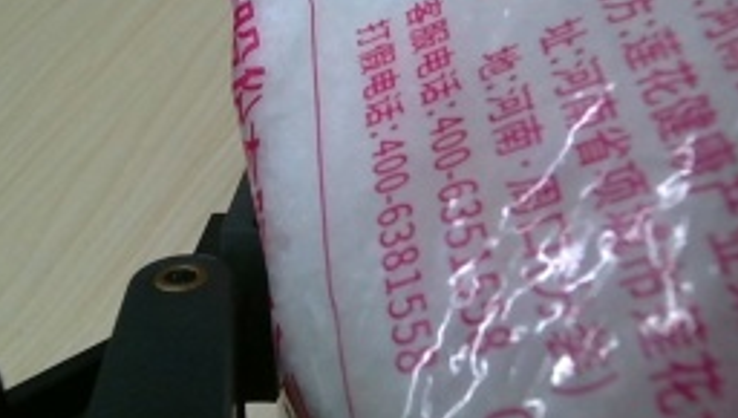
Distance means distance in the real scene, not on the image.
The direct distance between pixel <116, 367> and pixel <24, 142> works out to 261 mm.
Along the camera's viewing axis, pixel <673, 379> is 54 mm out.
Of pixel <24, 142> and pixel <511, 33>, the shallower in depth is pixel <511, 33>.
